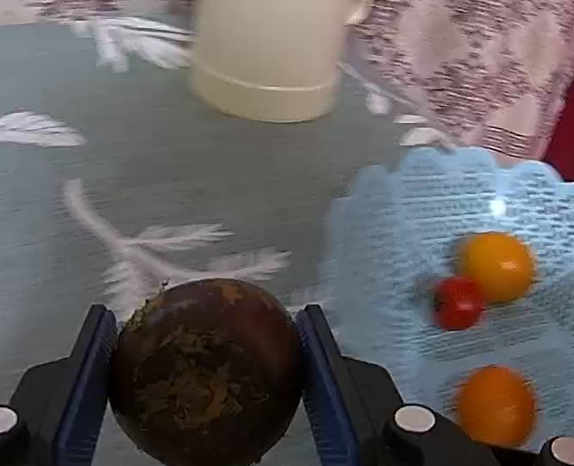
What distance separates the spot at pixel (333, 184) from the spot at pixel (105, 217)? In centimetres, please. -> 14.7
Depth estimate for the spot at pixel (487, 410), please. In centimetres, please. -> 18.7
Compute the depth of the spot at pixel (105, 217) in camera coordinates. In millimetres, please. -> 281
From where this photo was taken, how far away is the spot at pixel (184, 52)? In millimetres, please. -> 462
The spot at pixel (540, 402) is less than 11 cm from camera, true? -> no
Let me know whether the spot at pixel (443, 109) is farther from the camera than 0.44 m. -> yes
